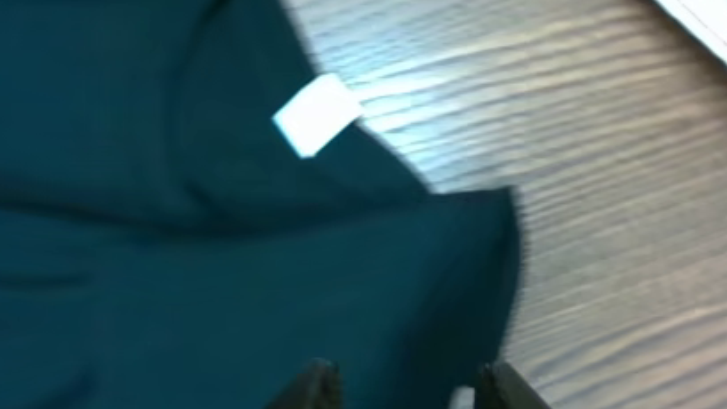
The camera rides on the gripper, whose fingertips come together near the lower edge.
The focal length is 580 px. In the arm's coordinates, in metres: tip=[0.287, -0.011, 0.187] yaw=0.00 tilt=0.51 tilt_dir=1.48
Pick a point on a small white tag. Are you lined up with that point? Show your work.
Small white tag: at (322, 111)
Spot straight below the gripper: (388, 279)
Offset right in the image ≈ -0.034 m
Offset up in the image ≈ 0.085 m
Image right, in the arm's axes = (cos(yaw), sin(yaw)) = (cos(0.00), sin(0.00)) = (1.000, 0.000)
Image up, in the arm's axes = (-sin(yaw), cos(yaw)) = (0.000, 1.000)
Move = offset right × image right + offset up × image up = -0.034 × (1.000, 0.000) + 0.085 × (0.000, 1.000) = (-0.034, 0.085) m
Goal = tip + move = (0.287, -0.011) + (-0.034, 0.085) = (0.253, 0.074) m
Distance to move = √((-0.034)² + 0.085²) = 0.092 m
Lined up (within 0.02 m)? 0.092 ≥ 0.02, so no
